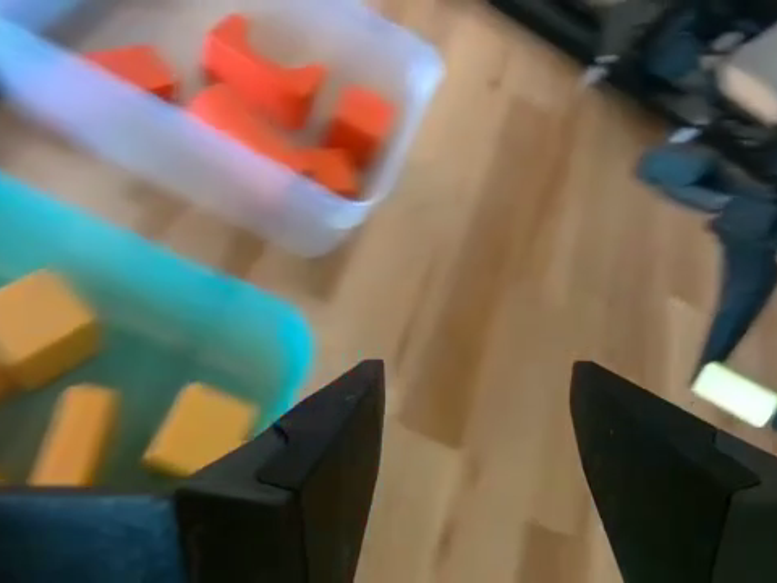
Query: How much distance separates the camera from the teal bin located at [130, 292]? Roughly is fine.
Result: about 22cm
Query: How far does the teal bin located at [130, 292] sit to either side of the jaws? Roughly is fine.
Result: left by 14cm
